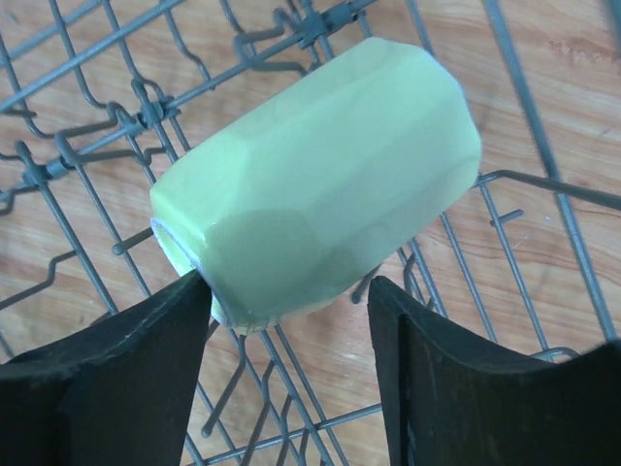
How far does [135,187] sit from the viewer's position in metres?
0.284

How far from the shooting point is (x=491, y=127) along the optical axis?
0.254m

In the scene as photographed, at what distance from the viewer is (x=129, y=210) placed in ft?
0.945

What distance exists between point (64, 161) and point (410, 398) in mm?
242

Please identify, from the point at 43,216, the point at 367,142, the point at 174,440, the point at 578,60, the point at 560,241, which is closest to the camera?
the point at 174,440

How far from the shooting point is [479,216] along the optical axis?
0.266 meters

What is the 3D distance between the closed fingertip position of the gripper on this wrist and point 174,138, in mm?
170

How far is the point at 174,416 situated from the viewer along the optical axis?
0.111 meters

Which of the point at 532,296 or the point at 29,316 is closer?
the point at 532,296

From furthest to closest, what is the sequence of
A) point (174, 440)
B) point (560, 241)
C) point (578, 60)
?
point (560, 241) > point (578, 60) > point (174, 440)

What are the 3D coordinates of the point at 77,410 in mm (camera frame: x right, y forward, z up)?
(-37, 65, -28)

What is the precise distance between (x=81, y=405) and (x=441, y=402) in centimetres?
5.9

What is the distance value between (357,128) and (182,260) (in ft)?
0.246

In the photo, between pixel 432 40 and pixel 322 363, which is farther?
pixel 322 363

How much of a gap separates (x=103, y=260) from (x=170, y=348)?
0.222 m

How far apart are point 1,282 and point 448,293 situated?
0.329 meters

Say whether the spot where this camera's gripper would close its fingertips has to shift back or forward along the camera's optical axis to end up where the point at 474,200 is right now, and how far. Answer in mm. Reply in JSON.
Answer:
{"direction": "forward", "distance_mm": 115}

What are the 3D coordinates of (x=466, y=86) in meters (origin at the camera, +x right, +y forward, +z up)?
(0.094, 0.250, 0.088)

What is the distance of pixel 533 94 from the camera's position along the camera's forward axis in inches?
9.75

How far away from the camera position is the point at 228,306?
0.133m

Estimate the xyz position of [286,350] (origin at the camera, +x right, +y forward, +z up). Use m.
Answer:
(-0.017, 0.299, -0.084)

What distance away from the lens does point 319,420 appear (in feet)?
1.013

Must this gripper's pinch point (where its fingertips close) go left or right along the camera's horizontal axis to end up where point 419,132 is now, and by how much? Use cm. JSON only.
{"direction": "right", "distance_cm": 4.5}

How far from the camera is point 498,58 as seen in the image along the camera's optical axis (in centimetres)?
24.6

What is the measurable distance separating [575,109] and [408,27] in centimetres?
11.1

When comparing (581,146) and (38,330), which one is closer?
(581,146)

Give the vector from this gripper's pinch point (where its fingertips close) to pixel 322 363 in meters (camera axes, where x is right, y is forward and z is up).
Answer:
(0.016, 0.150, -0.076)
